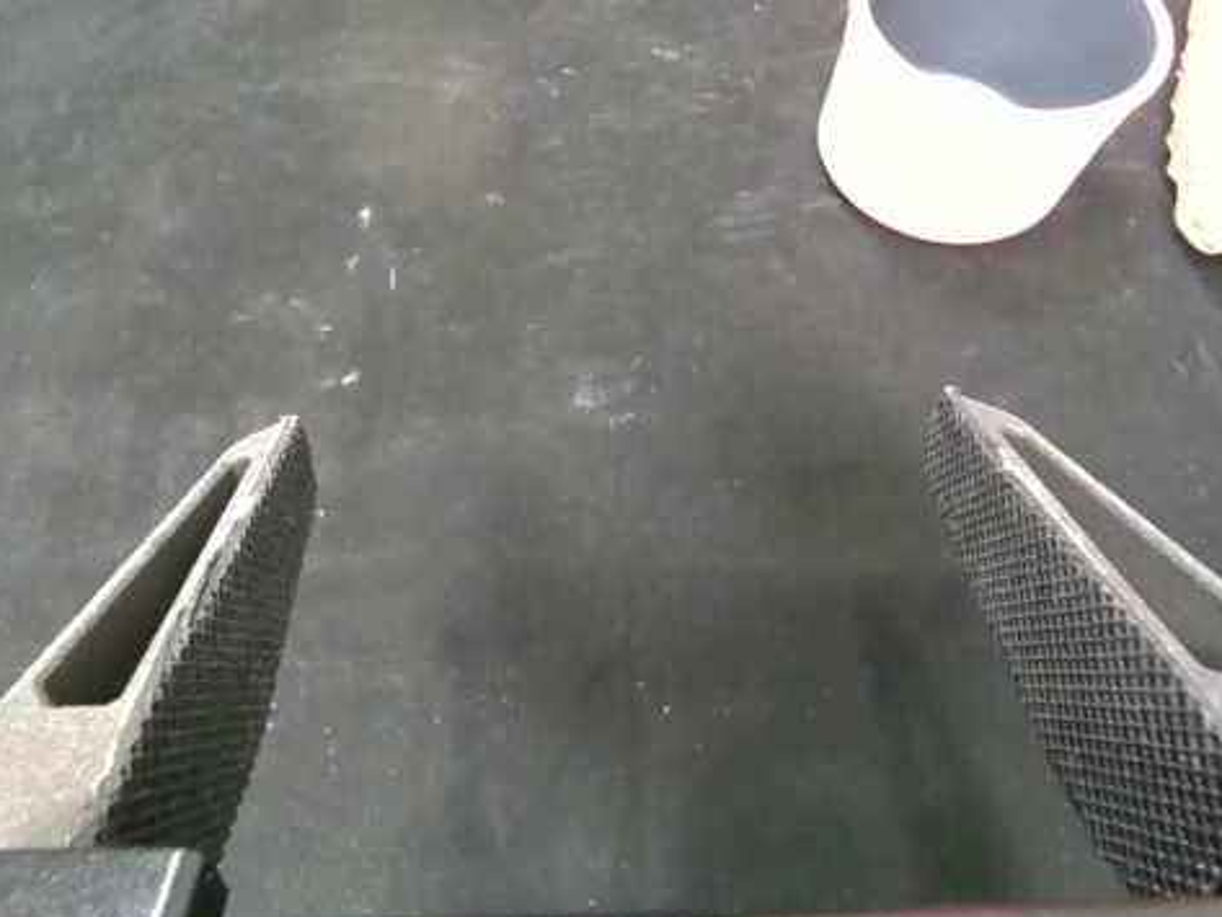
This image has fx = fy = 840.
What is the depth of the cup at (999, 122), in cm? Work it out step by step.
Actual size: about 8.2 cm
Opposite edges: (820, 122), (1119, 122)
Size in pixels = 1119 - 820 = 299 px
Distance from the camera = focal length * actual size / size in pixels = 840 * 8.2 / 299 = 23.0 cm
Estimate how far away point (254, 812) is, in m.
0.190
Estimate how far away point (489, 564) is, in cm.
21.6
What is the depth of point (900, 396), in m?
0.237
